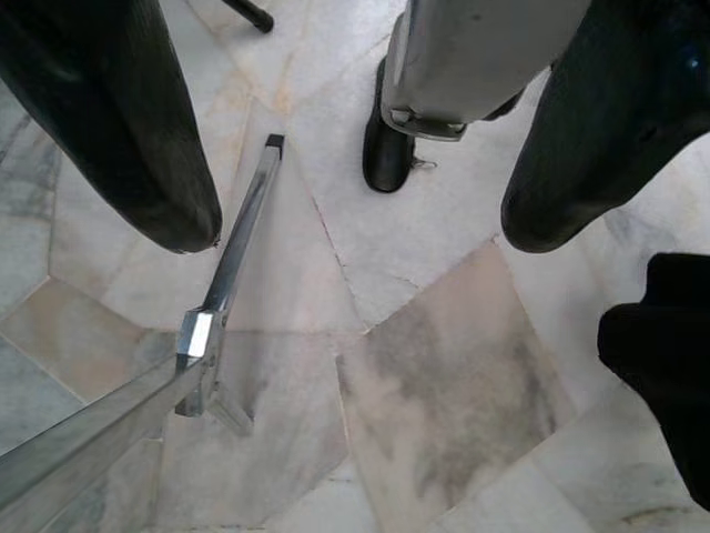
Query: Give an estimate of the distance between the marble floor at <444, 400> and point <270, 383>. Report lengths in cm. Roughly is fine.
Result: 25 cm
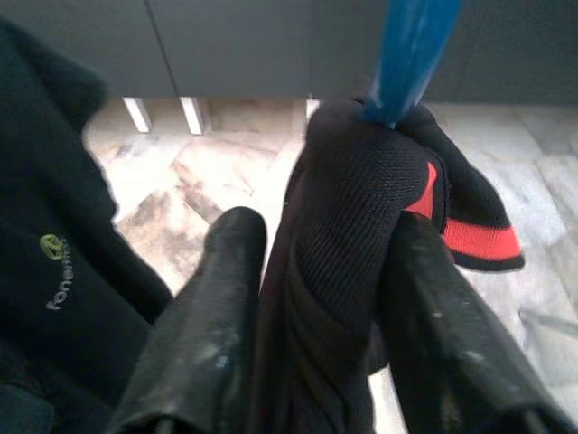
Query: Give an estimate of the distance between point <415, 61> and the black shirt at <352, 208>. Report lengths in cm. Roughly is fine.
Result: 3 cm
